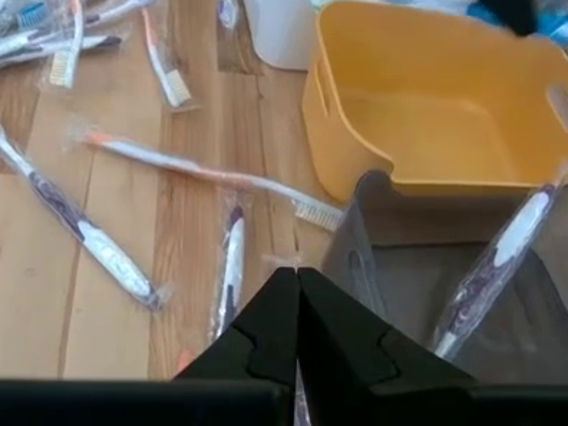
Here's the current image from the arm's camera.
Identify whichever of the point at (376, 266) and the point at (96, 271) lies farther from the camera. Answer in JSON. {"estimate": "point at (376, 266)"}
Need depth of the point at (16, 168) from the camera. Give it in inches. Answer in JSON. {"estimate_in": 11.3}
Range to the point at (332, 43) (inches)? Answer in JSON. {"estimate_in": 14.1}
